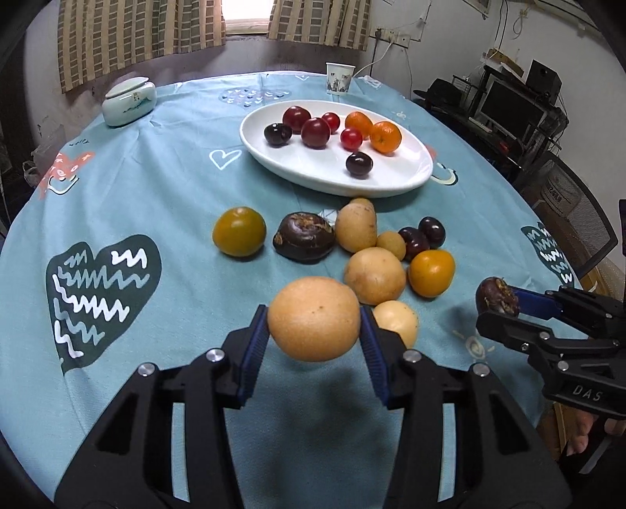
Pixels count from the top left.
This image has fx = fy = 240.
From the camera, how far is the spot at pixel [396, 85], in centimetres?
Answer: 110.4 centimetres
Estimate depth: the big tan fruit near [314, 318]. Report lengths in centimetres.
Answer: 9.9 centimetres
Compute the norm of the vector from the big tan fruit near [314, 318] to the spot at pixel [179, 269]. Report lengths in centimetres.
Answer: 12.8 centimetres
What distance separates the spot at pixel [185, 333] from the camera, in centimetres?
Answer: 14.0 centimetres
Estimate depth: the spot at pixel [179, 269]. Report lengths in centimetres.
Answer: 17.0 centimetres
